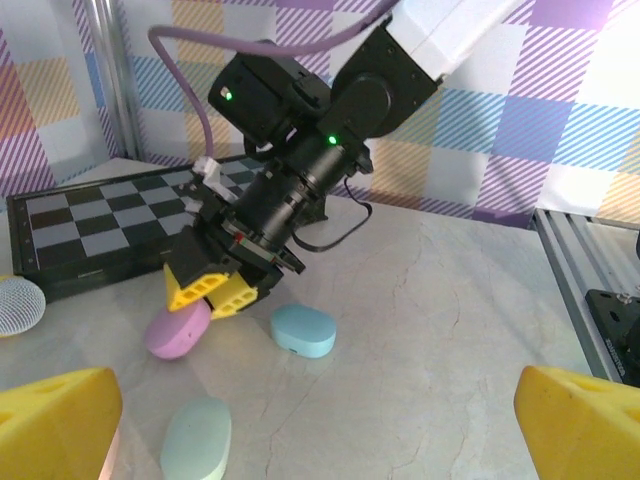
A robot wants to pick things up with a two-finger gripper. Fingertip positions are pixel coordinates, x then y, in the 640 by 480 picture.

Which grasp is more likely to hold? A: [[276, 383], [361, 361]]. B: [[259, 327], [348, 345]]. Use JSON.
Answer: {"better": "B", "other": "misses"}

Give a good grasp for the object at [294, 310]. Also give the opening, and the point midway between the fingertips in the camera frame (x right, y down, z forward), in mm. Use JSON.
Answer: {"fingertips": [[292, 377], [307, 304]], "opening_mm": 90, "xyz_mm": [-12, 86, 354]}

